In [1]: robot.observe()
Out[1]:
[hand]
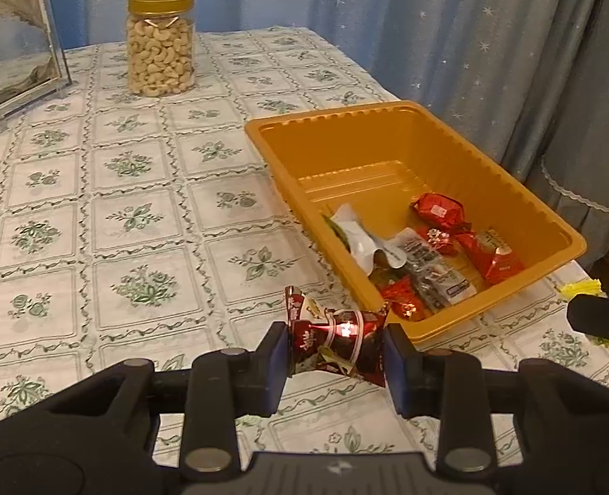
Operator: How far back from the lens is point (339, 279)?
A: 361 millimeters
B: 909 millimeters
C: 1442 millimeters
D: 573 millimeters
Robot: A
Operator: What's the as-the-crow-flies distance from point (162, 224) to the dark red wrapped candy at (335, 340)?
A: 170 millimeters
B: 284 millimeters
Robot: B
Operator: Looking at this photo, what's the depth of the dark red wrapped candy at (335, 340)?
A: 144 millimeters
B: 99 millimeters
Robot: A
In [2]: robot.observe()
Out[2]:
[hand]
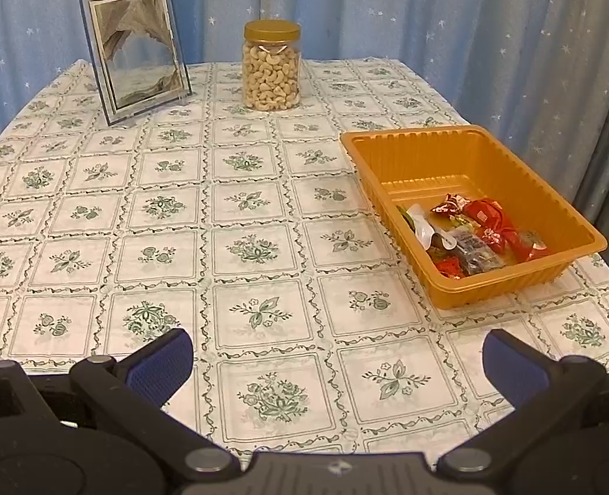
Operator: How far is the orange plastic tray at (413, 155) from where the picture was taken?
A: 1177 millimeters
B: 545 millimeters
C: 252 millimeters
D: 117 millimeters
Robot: B
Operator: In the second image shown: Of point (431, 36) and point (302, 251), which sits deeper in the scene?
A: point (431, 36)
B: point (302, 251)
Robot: A
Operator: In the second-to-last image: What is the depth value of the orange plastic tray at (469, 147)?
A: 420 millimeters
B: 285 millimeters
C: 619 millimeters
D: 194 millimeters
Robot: A
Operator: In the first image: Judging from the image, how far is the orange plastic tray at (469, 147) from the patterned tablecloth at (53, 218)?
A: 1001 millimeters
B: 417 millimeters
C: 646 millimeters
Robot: B
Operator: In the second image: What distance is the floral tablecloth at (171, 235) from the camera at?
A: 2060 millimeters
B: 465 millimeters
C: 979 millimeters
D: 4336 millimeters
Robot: B
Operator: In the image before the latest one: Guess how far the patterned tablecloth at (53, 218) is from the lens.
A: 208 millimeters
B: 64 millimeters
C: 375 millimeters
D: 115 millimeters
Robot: C
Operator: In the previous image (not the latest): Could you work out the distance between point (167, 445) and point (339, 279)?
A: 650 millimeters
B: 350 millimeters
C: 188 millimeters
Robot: C
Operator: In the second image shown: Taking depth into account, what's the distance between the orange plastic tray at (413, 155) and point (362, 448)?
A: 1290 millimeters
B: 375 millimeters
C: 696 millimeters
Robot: B
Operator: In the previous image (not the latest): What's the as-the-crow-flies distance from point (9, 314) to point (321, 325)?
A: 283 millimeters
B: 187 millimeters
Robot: A
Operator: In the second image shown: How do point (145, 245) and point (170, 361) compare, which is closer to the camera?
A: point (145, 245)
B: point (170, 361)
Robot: B
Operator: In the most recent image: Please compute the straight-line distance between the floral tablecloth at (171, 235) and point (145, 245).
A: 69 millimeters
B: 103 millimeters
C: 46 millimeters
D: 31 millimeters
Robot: D
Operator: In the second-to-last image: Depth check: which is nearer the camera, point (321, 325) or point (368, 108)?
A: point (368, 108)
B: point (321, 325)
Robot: B
